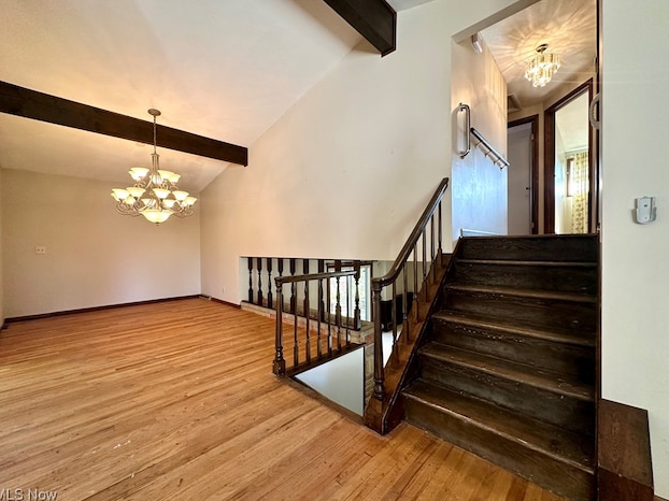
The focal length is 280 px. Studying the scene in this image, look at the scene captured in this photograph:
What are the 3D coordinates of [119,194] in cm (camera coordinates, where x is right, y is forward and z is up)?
(-241, 311, 63)

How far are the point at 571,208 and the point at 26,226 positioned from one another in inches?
376

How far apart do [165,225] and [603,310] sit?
6.90 m

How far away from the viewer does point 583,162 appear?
542 cm

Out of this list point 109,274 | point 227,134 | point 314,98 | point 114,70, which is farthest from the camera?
point 109,274

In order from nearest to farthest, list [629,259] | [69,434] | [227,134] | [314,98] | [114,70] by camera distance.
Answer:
[629,259] → [69,434] → [114,70] → [314,98] → [227,134]

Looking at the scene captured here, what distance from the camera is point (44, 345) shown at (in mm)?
3389

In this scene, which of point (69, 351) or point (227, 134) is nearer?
point (69, 351)

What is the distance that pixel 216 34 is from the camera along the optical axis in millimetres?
2799

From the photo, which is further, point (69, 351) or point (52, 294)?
point (52, 294)

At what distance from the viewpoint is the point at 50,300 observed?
4763 mm

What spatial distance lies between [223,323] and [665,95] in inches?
190

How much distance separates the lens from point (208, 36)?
279 cm

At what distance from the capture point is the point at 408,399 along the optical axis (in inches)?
71.8

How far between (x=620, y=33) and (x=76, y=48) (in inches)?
163

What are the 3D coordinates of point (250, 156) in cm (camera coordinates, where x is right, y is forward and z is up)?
(-151, 495, 167)

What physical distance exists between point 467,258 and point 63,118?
473 cm

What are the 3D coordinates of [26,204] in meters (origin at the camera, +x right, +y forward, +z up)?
(-5.06, 4.55, 0.75)

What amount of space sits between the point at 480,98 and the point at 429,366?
3004 mm

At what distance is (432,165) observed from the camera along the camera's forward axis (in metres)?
2.69

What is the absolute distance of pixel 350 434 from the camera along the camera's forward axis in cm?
171

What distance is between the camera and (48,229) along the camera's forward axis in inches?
187

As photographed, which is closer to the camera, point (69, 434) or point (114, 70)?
point (69, 434)
